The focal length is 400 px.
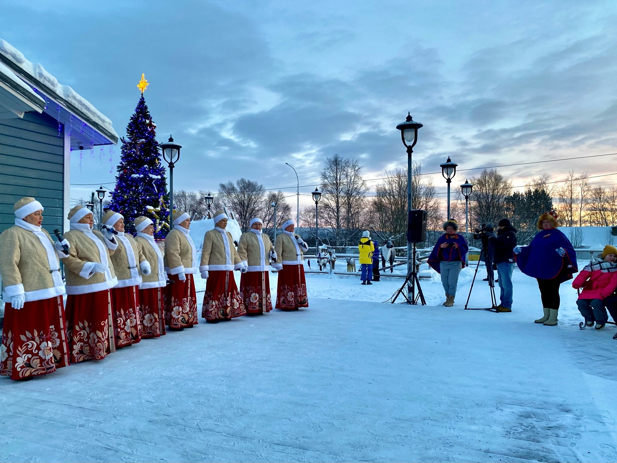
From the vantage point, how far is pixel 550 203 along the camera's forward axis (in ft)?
125

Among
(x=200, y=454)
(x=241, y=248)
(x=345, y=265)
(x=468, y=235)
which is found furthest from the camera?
(x=468, y=235)

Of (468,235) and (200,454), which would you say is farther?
(468,235)

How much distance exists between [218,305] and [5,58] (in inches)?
174

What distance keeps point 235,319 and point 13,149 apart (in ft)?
14.5

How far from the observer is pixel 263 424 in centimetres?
269

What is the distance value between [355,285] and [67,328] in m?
9.51

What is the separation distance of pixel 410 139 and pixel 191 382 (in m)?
6.49

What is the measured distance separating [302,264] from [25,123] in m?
5.19

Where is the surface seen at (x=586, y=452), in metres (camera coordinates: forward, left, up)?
(2.33, -1.62, -1.28)

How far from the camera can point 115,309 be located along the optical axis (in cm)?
474

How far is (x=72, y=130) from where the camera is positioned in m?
7.32

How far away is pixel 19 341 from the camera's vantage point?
141 inches

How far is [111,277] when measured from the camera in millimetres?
4452

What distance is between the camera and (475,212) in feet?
125

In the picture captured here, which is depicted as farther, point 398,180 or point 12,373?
point 398,180

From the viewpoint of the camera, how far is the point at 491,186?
122 feet

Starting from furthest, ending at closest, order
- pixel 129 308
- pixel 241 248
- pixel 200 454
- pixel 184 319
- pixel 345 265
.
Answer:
pixel 345 265 → pixel 241 248 → pixel 184 319 → pixel 129 308 → pixel 200 454

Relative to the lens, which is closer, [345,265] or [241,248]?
[241,248]

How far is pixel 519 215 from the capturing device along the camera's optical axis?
119 feet

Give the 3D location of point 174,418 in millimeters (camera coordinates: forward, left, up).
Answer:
(2796, 930, -1301)

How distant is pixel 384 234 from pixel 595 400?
28.9m

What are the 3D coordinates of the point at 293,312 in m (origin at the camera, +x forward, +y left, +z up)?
(7.33, 0.28, -1.48)
